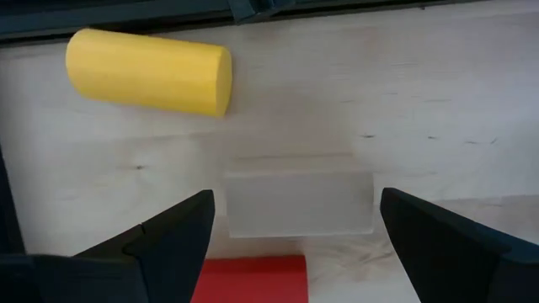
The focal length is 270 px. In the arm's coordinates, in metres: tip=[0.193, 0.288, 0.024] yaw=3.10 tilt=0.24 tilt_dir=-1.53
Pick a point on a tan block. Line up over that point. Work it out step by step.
Tan block: at (299, 202)
Spot straight below the gripper: (295, 195)
Error right in the image ≈ 0.002 m
Error up in the image ≈ -0.003 m
Image right, in the arm's axes = (cos(yaw), sin(yaw)) = (cos(3.10), sin(3.10)) = (-0.999, 0.042)
Image up, in the arm's axes = (-sin(yaw), cos(yaw)) = (-0.042, -0.999)
Move = error right × image right + error up × image up = 0.002 × (-0.999, 0.042) + (-0.003) × (-0.042, -0.999) = (-0.002, 0.003) m
New position = tip + move = (0.193, 0.288) + (-0.002, 0.003) = (0.191, 0.291) m
Distance to move = √((-0.002)² + 0.003²) = 0.004 m
Lined up before the move (within 0.02 m)? 0.004 < 0.02, so yes
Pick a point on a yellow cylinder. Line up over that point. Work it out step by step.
Yellow cylinder: at (150, 71)
Spot straight below the gripper: (295, 195)
Error right in the image ≈ -0.059 m
Error up in the image ≈ 0.053 m
Image right, in the arm's axes = (cos(yaw), sin(yaw)) = (cos(3.10), sin(3.10)) = (-0.999, 0.042)
Image up, in the arm's axes = (-sin(yaw), cos(yaw)) = (-0.042, -0.999)
Move = error right × image right + error up × image up = -0.059 × (-0.999, 0.042) + 0.053 × (-0.042, -0.999) = (0.057, -0.055) m
New position = tip + move = (0.193, 0.288) + (0.057, -0.055) = (0.250, 0.233) m
Distance to move = √(0.057² + (-0.055)²) = 0.079 m
Lined up before the move (within 0.02 m)? 0.079 ≥ 0.02, so no
